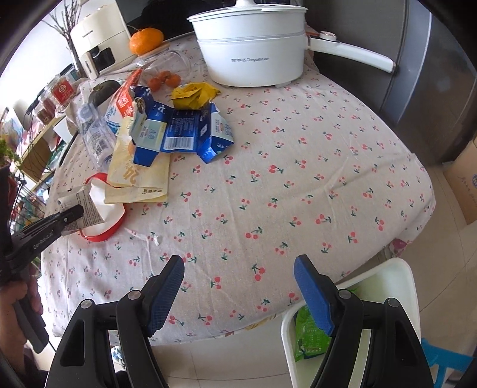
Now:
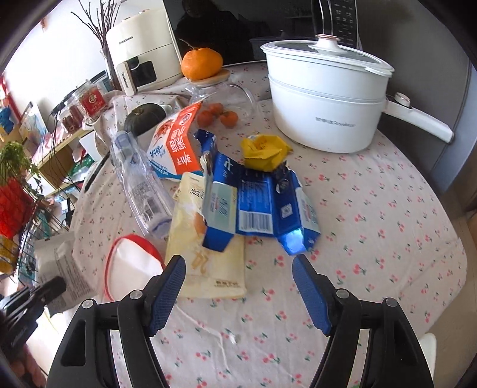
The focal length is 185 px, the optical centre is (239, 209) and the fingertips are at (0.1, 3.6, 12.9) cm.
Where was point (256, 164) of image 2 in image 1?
[182, 103]
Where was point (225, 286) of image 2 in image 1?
[150, 192]
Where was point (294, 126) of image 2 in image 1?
[218, 71]
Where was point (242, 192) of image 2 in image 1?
[171, 125]
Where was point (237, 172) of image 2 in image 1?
[170, 113]
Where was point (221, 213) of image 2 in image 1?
[149, 138]
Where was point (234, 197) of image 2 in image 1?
[163, 128]
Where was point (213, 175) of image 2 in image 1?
[146, 115]
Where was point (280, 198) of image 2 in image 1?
[201, 123]
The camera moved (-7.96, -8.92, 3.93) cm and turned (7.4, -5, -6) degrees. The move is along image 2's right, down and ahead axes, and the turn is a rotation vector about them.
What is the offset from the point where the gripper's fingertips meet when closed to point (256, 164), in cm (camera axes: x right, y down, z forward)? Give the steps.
Same point in image 1: (182, 103)
Lens distortion: too large to triangulate
Estimated depth ~ 27.1 cm
Right of the camera = (x - centre x) * depth / focal length = (256 - 239) * 27.1 / 185 = 2.5 cm
Down from the camera = (y - centre y) * depth / focal length = (164 - 209) * 27.1 / 185 = -6.6 cm
Offset = (right, down, depth) - fingertips = (2.5, -6.6, 27.1) - (0.1, 3.6, 12.9) = (2.4, -10.2, 14.2) cm
Would closing now pinch that exact spot? no
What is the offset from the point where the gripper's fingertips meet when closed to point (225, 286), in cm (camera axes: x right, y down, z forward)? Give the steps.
Same point in image 1: (150, 192)
Lens distortion: too large to triangulate
Estimated depth ~ 17.8 cm
Right of the camera ~ -1.5 cm
Down from the camera ~ 8.0 cm
Offset = (right, down, depth) - fingertips = (-1.5, 8.0, 17.8) - (0.1, 3.6, 12.9) = (-1.6, 4.4, 4.9) cm
Would closing now pinch that exact spot? no
